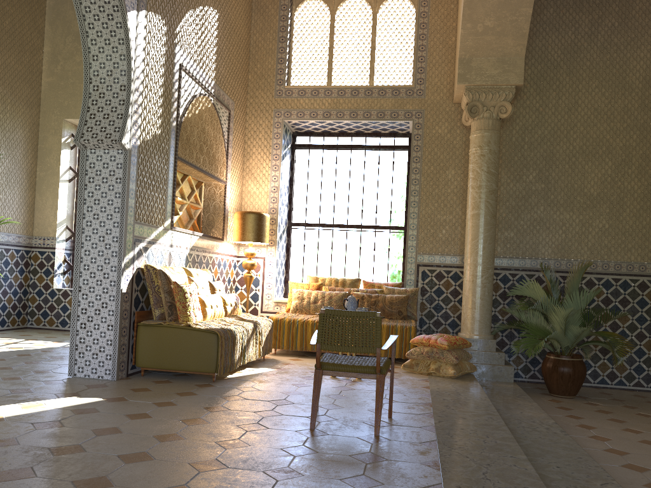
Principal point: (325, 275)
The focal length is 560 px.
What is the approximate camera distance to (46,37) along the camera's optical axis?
13.3 m

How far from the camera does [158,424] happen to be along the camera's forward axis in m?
5.48

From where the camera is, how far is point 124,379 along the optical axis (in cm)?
771

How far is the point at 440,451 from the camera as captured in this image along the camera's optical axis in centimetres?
508

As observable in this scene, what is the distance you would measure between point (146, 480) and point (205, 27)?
8.42m

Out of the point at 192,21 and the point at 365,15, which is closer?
the point at 192,21

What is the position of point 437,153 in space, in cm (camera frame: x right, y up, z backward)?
(236, 257, -1183)

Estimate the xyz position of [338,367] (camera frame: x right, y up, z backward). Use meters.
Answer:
(0.13, -0.95, -5.77)

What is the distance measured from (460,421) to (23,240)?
1109 centimetres

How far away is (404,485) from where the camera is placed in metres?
4.17

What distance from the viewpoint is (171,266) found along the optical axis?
9094mm

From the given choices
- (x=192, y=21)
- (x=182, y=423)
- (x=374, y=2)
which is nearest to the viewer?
(x=182, y=423)

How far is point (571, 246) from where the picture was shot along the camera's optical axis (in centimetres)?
1137

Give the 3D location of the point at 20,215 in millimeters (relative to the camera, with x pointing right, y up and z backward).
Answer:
(-6971, 1378, -12846)

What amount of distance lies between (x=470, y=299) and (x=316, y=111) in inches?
205

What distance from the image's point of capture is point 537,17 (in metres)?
11.6

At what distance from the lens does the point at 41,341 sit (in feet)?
36.4

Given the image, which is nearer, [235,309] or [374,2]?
[235,309]

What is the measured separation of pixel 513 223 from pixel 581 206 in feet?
4.47

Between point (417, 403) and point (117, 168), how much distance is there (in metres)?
5.03

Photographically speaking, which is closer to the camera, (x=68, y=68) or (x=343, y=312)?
(x=343, y=312)

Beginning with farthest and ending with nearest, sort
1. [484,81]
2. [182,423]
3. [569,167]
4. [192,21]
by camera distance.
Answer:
1. [569,167]
2. [484,81]
3. [192,21]
4. [182,423]

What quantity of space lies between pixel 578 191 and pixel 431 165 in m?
2.99
